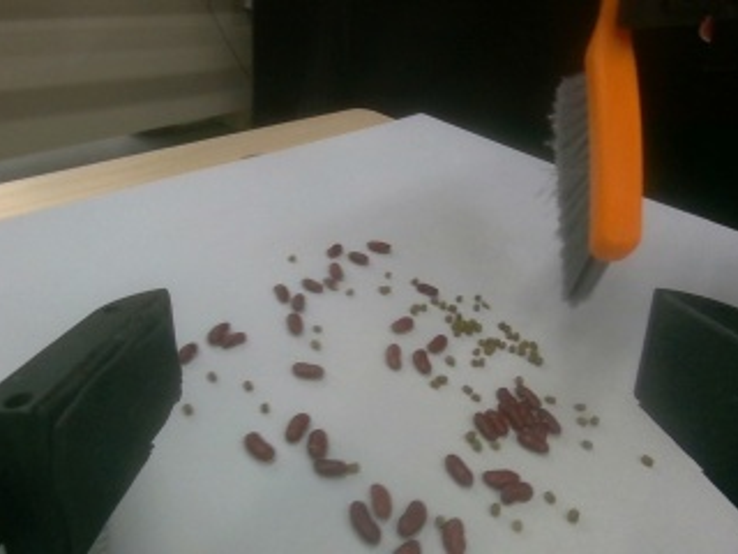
Operator: Who's closer to the camera, the brush @ x=603, y=148 or the table @ x=40, y=266? Tell me briefly.
Robot: That would be the brush.
Operator: How far into the scene is point x=104, y=35, counting from the camera? Tell me briefly.
Robot: Maybe 128.6cm.
Operator: distance from camera to point x=427, y=38? Tell me briefly.
Robot: Point x=427, y=38 sits about 102.0cm away.
Operator: In this picture, how far from the camera is the red beans @ x=420, y=363? Tell me briefly.
Robot: Depth: 27.7cm.
Operator: Please tell me the depth of point x=243, y=322 as seen from the camera. Tell me briefly.
Robot: It's 29.0cm away.
